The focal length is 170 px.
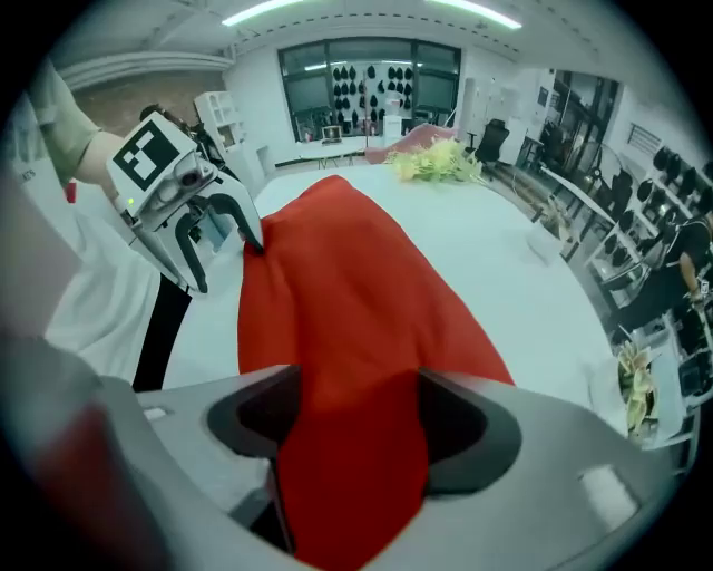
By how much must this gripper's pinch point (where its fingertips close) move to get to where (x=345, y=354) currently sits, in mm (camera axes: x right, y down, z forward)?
(0, -4, 9)

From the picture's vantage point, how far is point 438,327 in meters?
0.123

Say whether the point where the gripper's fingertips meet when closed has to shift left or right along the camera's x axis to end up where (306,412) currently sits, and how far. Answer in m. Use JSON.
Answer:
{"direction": "left", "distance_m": 0.025}

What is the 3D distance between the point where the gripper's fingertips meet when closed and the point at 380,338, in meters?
0.032

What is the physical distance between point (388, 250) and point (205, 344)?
227 mm

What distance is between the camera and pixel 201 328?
0.515ft

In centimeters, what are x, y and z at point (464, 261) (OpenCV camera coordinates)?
(13.5, -3.1, 18.8)

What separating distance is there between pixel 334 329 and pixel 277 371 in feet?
0.190

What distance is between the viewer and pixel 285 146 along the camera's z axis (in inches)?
112.84

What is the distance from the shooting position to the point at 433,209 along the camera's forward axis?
26.0cm

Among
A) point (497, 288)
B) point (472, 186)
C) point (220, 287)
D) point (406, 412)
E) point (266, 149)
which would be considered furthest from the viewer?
point (266, 149)

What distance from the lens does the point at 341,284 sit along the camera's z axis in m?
0.151

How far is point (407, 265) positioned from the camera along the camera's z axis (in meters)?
0.158

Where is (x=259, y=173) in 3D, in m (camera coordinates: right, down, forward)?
(-1.783, -2.077, 2.517)

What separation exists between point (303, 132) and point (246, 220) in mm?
4431

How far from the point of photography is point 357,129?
289.4 centimetres

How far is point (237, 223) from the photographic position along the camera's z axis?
0.185 m

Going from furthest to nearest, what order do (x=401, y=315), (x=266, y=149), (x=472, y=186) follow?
(x=266, y=149) → (x=472, y=186) → (x=401, y=315)

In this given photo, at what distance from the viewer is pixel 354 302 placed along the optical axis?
140 mm

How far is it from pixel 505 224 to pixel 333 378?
35.1 cm

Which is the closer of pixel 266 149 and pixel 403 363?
pixel 403 363

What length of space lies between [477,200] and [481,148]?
362.9 cm

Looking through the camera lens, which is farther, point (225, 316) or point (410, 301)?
point (225, 316)

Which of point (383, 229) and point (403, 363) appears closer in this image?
point (403, 363)

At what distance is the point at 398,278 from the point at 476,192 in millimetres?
337

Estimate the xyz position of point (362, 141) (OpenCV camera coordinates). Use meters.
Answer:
(0.139, -2.918, 2.777)

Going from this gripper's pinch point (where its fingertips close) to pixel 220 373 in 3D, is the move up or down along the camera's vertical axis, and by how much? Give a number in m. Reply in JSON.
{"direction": "down", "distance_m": 0.033}
